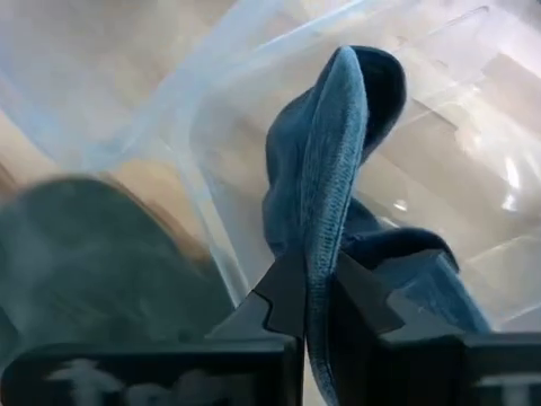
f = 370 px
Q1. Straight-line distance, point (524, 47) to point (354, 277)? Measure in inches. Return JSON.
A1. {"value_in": 12.7}

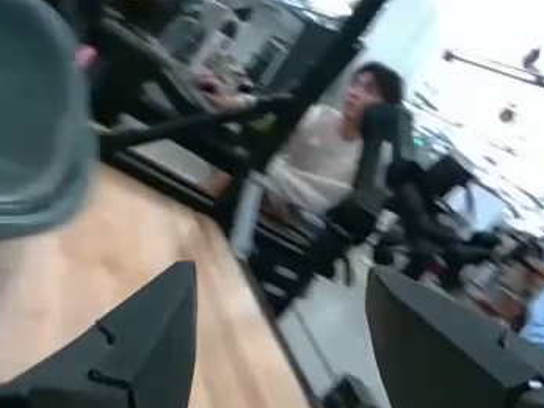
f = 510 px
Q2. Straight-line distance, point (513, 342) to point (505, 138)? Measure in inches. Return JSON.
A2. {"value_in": 128.2}

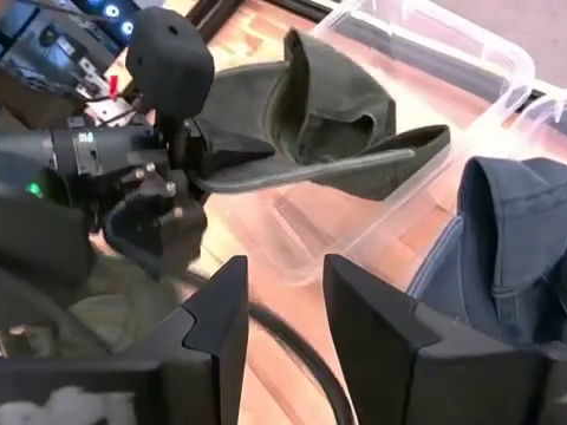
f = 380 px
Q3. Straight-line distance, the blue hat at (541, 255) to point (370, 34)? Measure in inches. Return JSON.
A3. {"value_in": 15.0}

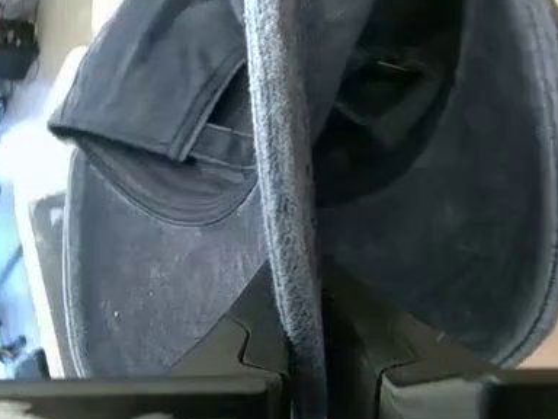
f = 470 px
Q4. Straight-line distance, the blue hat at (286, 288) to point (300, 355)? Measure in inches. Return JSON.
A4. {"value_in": 0.4}

